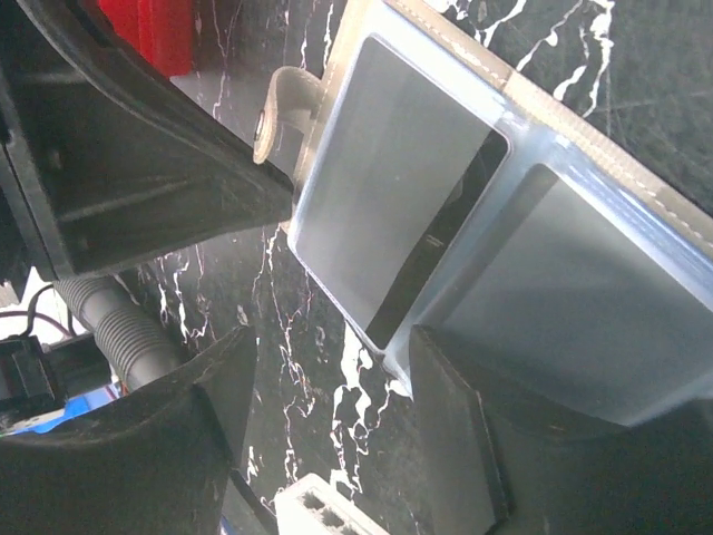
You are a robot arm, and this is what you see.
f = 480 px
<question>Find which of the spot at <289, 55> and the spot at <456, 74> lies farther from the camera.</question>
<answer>The spot at <289, 55></answer>
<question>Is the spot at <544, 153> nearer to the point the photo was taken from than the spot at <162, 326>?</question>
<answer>Yes</answer>
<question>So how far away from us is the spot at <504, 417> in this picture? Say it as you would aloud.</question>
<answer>Seven centimetres</answer>
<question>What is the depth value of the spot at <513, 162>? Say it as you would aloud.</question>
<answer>Eleven centimetres</answer>
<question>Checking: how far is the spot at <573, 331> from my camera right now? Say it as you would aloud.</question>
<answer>Eleven centimetres</answer>
